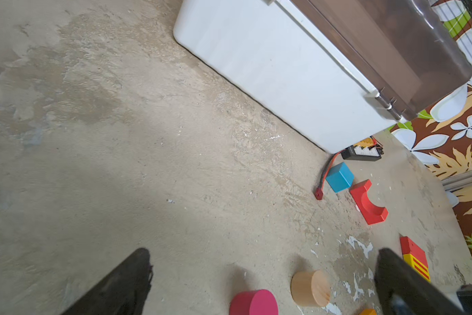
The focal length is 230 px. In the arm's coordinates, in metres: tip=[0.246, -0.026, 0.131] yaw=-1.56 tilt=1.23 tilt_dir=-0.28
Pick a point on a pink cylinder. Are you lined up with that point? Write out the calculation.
Pink cylinder: pixel (254, 308)
Going straight down, the gripper lands at: (158, 292)
Gap right in the picture ~ 0.067 m
Gap up in the picture ~ -0.009 m
Picture right, in the arm's axes = (cos(yaw), sin(yaw)) = (cos(-1.56), sin(-1.56)) = (0.011, -1.000)
Picture up, in the arm's axes = (-sin(yaw), cos(yaw)) = (1.000, 0.011)
Move = gap right * picture right + gap up * picture up = 0.067 * (0.011, -1.000) + (-0.009) * (1.000, 0.011) = (-0.008, -0.067) m
New position = tip + move = (0.246, -0.026) + (-0.008, -0.067) = (0.238, -0.093) m
Length of the move = sqrt((-0.008)**2 + (-0.067)**2) = 0.067 m
Lined up (within 0.02 m)? 0.067 >= 0.02, so no
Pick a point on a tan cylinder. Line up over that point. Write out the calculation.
Tan cylinder: pixel (311, 286)
Going straight down, the gripper lands at: (158, 292)
Gap right in the picture ~ 0.136 m
Gap up in the picture ~ 0.009 m
Picture right, in the arm's axes = (cos(yaw), sin(yaw)) = (cos(-1.56), sin(-1.56)) = (0.011, -1.000)
Picture up, in the arm's axes = (-sin(yaw), cos(yaw)) = (1.000, 0.011)
Move = gap right * picture right + gap up * picture up = 0.136 * (0.011, -1.000) + 0.009 * (1.000, 0.011) = (0.010, -0.136) m
New position = tip + move = (0.246, -0.026) + (0.010, -0.136) = (0.256, -0.162) m
Length of the move = sqrt(0.010**2 + (-0.136)**2) = 0.136 m
Lined up already (within 0.02 m)? 0.136 >= 0.02, so no
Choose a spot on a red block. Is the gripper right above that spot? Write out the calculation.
Red block: pixel (375, 214)
Going straight down, the gripper lands at: (158, 292)
Gap right in the picture ~ 0.318 m
Gap up in the picture ~ 0.115 m
Picture right, in the arm's axes = (cos(yaw), sin(yaw)) = (cos(-1.56), sin(-1.56)) = (0.011, -1.000)
Picture up, in the arm's axes = (-sin(yaw), cos(yaw)) = (1.000, 0.011)
Move = gap right * picture right + gap up * picture up = 0.318 * (0.011, -1.000) + 0.115 * (1.000, 0.011) = (0.118, -0.317) m
New position = tip + move = (0.246, -0.026) + (0.118, -0.317) = (0.364, -0.343) m
Length of the move = sqrt(0.118**2 + (-0.317)**2) = 0.338 m
Lined up (within 0.02 m)? 0.338 >= 0.02, so no
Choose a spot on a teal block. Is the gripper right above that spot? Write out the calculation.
Teal block: pixel (340, 175)
Going straight down, the gripper lands at: (158, 292)
Gap right in the picture ~ 0.231 m
Gap up in the picture ~ 0.151 m
Picture right, in the arm's axes = (cos(yaw), sin(yaw)) = (cos(-1.56), sin(-1.56)) = (0.011, -1.000)
Picture up, in the arm's axes = (-sin(yaw), cos(yaw)) = (1.000, 0.011)
Move = gap right * picture right + gap up * picture up = 0.231 * (0.011, -1.000) + 0.151 * (1.000, 0.011) = (0.154, -0.229) m
New position = tip + move = (0.246, -0.026) + (0.154, -0.229) = (0.400, -0.255) m
Length of the move = sqrt(0.154**2 + (-0.229)**2) = 0.276 m
Lined up (within 0.02 m)? 0.276 >= 0.02, so no
